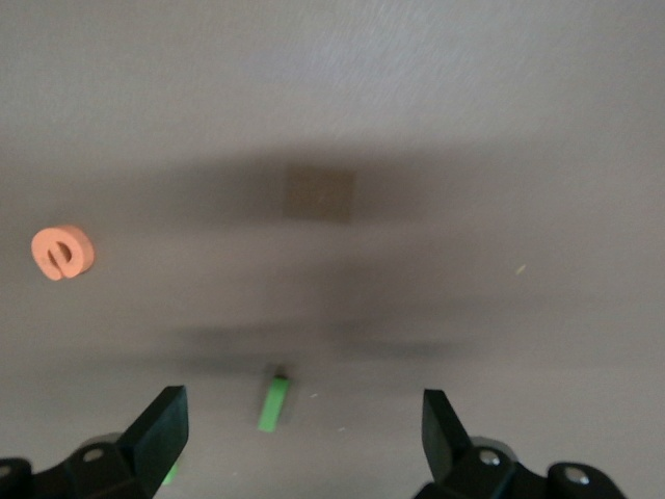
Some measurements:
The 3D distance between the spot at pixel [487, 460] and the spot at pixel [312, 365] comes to 11.1 centimetres.
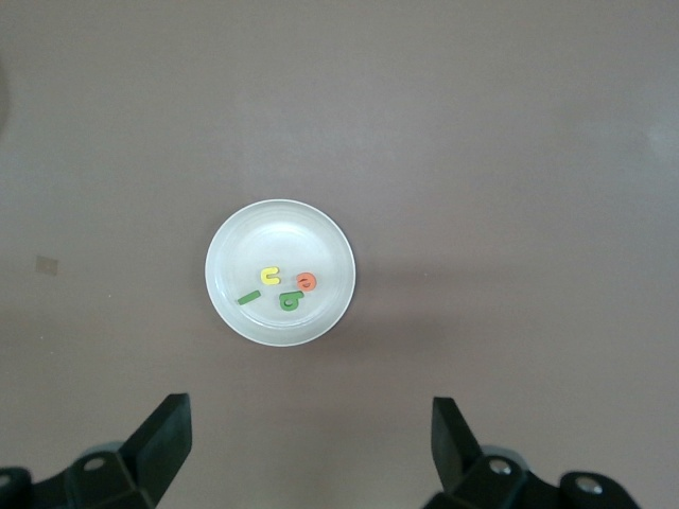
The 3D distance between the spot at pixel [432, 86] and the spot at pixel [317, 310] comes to 33.5 centimetres.
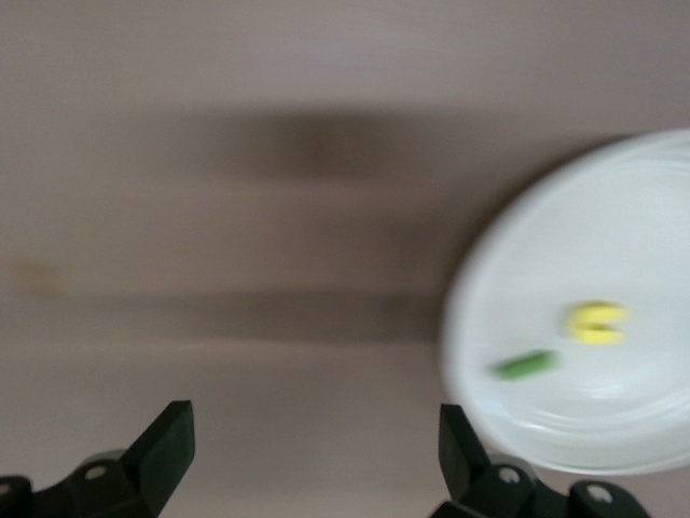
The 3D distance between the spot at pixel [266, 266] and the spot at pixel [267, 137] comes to 6.8 centimetres.
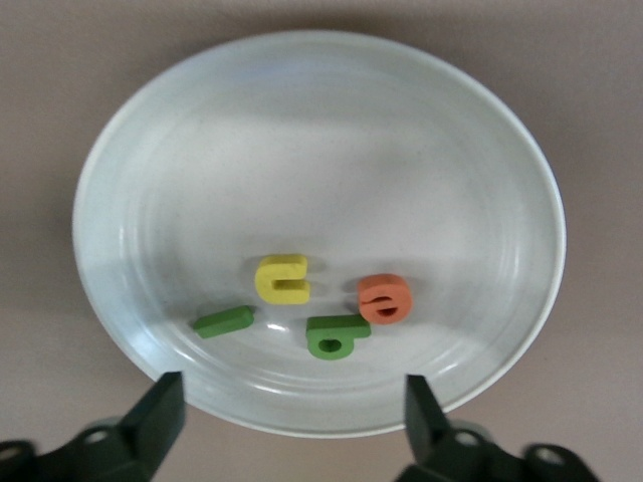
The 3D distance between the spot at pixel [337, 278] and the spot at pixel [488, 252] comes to 6.9 centimetres.
